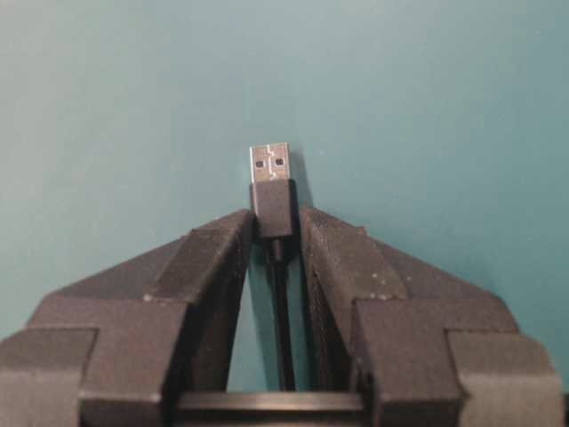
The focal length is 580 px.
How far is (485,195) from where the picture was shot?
152 millimetres

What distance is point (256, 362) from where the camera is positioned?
15.6 centimetres

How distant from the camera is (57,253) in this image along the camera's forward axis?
0.17 metres

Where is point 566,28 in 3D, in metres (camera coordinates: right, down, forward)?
(0.079, -0.053, 0.158)

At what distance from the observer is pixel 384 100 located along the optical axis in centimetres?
16.2

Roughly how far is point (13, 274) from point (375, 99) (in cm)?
11.8

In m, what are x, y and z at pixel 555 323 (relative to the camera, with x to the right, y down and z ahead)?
(0.067, 0.025, 0.142)

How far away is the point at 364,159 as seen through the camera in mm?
160

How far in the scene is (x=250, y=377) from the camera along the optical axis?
0.16 meters

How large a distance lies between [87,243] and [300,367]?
0.07m

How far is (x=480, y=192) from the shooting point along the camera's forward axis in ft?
0.50

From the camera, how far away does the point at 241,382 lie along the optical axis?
6.15 inches

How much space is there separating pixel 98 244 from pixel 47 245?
16 mm

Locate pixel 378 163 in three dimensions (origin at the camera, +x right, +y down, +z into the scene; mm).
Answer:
(27, -16, 159)

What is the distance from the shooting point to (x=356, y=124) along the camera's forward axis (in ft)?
0.53

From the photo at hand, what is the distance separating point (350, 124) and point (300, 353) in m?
0.07

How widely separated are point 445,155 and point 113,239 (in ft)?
0.32
